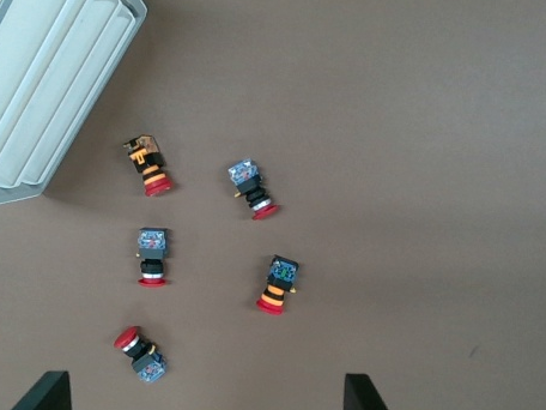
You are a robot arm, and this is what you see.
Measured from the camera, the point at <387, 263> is 65 centimeters away.
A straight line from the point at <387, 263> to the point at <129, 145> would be 38 centimeters long.
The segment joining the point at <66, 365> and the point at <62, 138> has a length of 33 centimeters.
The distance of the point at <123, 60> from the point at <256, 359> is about 45 centimeters.
